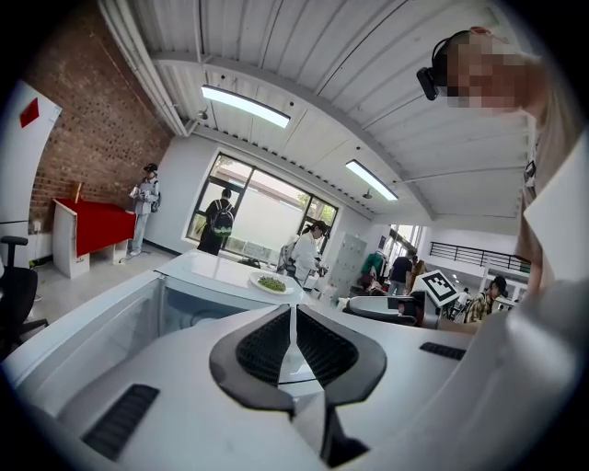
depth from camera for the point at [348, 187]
3.29 m
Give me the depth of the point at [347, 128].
1.40 m
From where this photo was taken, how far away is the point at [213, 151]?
2.63 m
